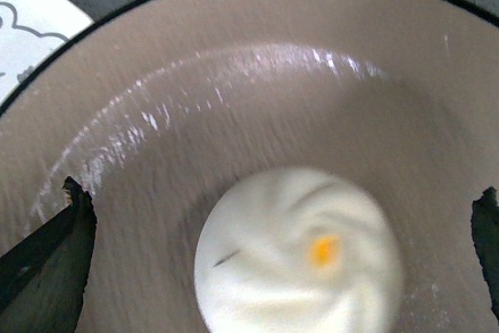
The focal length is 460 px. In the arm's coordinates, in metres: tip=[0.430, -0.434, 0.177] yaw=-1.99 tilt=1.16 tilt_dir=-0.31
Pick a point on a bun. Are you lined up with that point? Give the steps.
Bun: pixel (298, 272)
Going straight down, the gripper lands at: (287, 243)
Offset right in the picture: about 0.002 m
Offset up in the picture: about -0.008 m
Picture right, in the arm's axes = (cos(yaw), sin(yaw)) = (cos(-1.99), sin(-1.99)) = (-0.407, -0.913)
Picture up, in the arm's axes = (-sin(yaw), cos(yaw)) = (0.913, -0.407)
Move = offset right * picture right + offset up * picture up = 0.002 * (-0.407, -0.913) + (-0.008) * (0.913, -0.407) = (-0.008, 0.001) m
Target = tip + move = (0.430, -0.434) + (-0.008, 0.001) = (0.422, -0.433) m
Length of the move = sqrt((-0.008)^2 + 0.001^2) = 0.008 m
Lined up (within 0.02 m)? 0.008 < 0.02, so yes
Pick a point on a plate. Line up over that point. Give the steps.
Plate: pixel (214, 101)
Going straight down, the gripper lands at: (287, 243)
Offset right in the picture: about -0.028 m
Offset up in the picture: about 0.065 m
Picture right, in the arm's axes = (cos(yaw), sin(yaw)) = (cos(-1.99), sin(-1.99)) = (-0.407, -0.913)
Picture up, in the arm's axes = (-sin(yaw), cos(yaw)) = (0.913, -0.407)
Move = offset right * picture right + offset up * picture up = -0.028 * (-0.407, -0.913) + 0.065 * (0.913, -0.407) = (0.071, -0.001) m
Target = tip + move = (0.430, -0.434) + (0.071, -0.001) = (0.501, -0.435) m
Length of the move = sqrt(0.071^2 + (-0.001)^2) = 0.071 m
Lined up before the move (within 0.02 m)? 0.071 >= 0.02, so no
